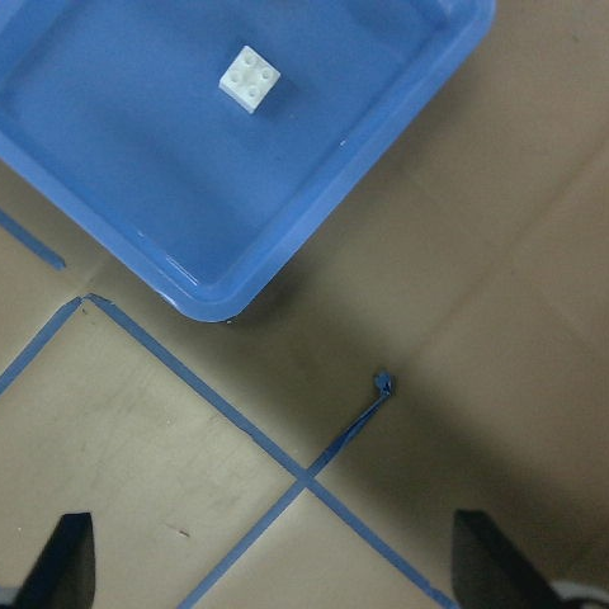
If the end effector should aim straight at the blue tray @ (95, 95), what in-plane move is needed? Use millimeters. Leave out the unit. Positive means right and up. Answer: -114, 185
Robot self-check: advance 600 millimetres in gripper direction; still short of the blue tray @ (95, 95)? Answer: no
